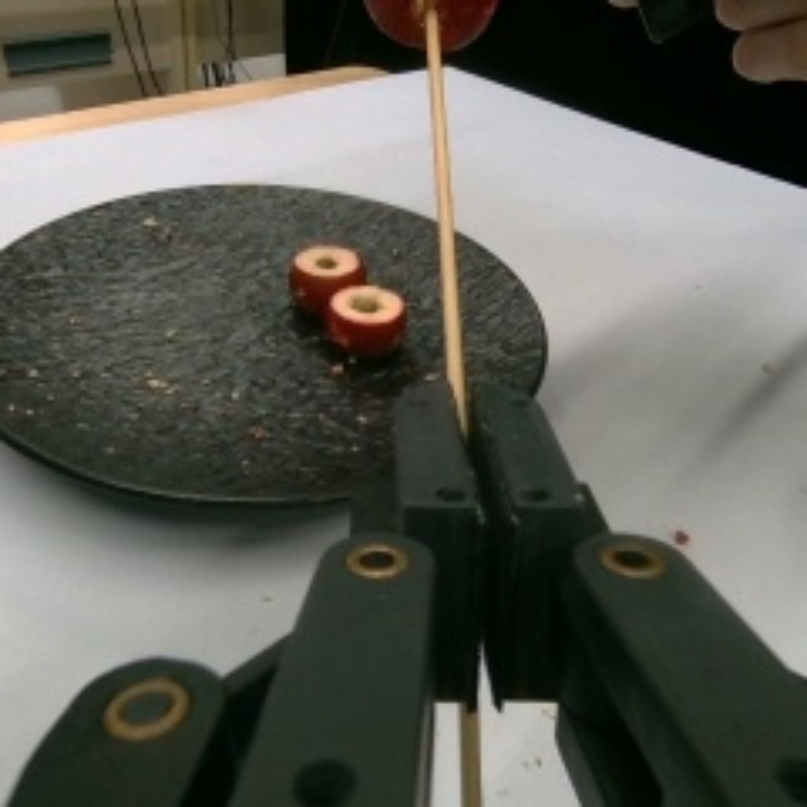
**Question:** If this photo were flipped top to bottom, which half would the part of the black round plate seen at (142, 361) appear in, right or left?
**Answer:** left

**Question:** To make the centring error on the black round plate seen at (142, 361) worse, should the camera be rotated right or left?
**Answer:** right

